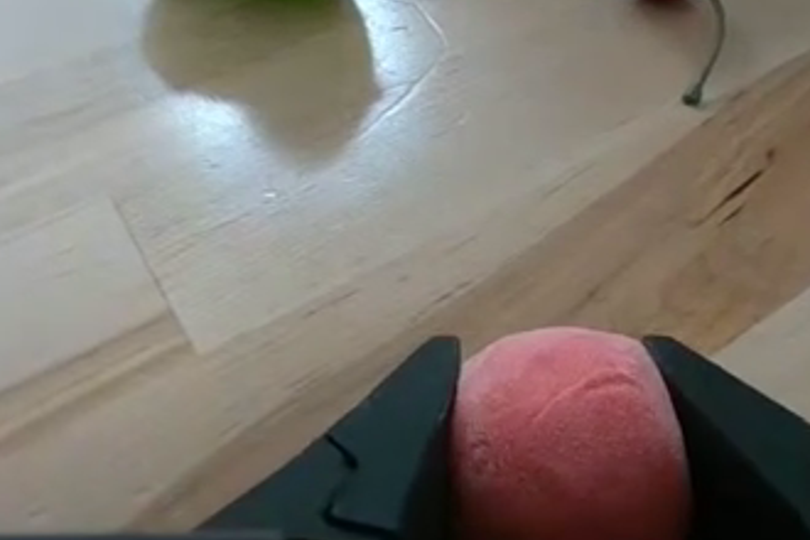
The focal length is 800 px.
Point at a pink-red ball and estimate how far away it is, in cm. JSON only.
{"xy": [565, 467], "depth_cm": 7.9}
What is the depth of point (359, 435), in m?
0.075
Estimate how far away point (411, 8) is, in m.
0.184
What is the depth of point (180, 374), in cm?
12.0
